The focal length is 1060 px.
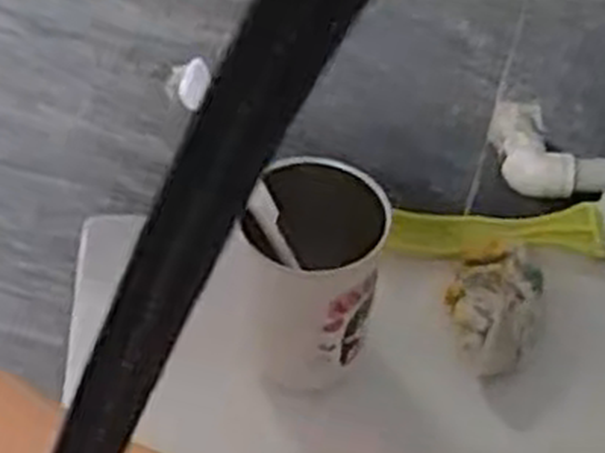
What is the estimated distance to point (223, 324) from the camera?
21.65 inches

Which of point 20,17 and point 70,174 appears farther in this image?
point 70,174

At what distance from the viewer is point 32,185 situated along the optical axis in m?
0.856

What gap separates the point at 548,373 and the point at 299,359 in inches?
5.77

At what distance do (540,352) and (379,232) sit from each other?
0.146m

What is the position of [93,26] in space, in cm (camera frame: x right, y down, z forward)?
(-14.6, -13.9, 74.5)

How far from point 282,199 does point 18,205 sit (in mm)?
396

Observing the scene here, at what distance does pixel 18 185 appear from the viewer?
85.5 centimetres

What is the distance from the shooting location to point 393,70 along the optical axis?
0.809 m

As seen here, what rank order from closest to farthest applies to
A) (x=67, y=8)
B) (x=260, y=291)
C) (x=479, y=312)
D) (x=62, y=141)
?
(x=260, y=291), (x=479, y=312), (x=67, y=8), (x=62, y=141)

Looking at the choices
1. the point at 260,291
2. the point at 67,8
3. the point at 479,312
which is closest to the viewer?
the point at 260,291

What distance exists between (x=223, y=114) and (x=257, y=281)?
0.431m

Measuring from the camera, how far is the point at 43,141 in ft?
2.701

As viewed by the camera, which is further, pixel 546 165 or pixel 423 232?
pixel 546 165

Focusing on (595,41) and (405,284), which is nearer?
(405,284)

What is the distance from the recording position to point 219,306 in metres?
0.534

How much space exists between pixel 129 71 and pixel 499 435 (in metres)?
0.384

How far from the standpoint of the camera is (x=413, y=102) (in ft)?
2.732

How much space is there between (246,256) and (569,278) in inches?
8.89

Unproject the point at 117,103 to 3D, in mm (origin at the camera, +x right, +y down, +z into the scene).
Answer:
(-139, -92, 803)

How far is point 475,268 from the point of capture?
0.611 metres

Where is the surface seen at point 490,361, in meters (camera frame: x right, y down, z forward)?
(0.105, 0.075, 0.589)

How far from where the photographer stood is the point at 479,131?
2.779 ft
